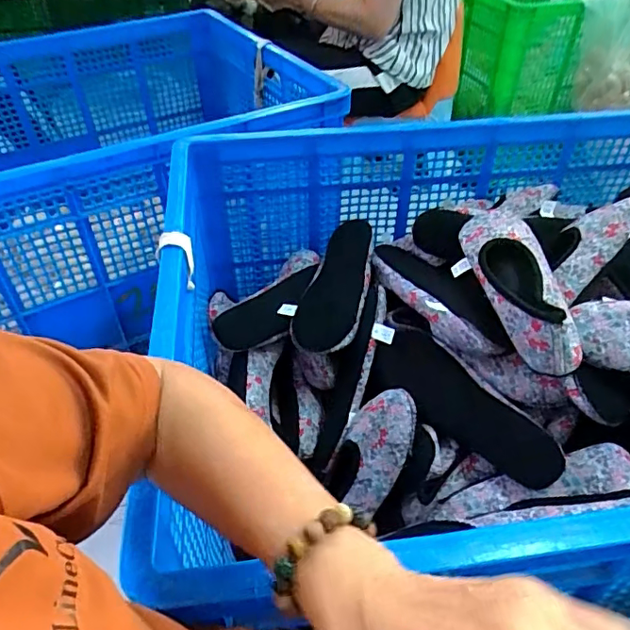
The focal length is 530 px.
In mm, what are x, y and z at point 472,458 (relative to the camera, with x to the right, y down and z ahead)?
(200, 182, 672)

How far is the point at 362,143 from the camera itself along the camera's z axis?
0.836 m

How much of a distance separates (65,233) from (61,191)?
71mm

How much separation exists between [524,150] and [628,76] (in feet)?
2.551

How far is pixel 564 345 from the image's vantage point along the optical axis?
579 millimetres

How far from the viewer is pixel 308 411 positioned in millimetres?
791

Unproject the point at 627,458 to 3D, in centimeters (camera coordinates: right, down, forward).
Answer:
(36.3, 16.7, 61.5)

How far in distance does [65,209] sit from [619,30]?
4.820 ft

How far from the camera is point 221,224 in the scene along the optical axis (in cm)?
90.5

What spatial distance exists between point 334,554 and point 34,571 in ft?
0.401

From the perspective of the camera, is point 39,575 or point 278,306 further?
point 278,306

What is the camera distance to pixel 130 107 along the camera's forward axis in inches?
55.60

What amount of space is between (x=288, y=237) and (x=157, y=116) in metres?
0.763

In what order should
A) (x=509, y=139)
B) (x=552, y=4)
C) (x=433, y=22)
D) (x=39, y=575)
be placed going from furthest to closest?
1. (x=552, y=4)
2. (x=433, y=22)
3. (x=509, y=139)
4. (x=39, y=575)

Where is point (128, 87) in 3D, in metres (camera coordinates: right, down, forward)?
(-0.485, -0.593, 1.379)

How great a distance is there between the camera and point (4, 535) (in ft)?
0.596

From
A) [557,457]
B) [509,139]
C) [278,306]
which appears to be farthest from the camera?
[509,139]

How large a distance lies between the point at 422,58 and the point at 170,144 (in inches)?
33.63

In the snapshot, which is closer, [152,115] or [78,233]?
[78,233]

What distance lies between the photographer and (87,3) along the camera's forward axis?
1719mm

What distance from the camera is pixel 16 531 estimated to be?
0.612 ft

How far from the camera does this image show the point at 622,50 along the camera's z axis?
1409 mm

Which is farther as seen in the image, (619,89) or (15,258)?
(619,89)
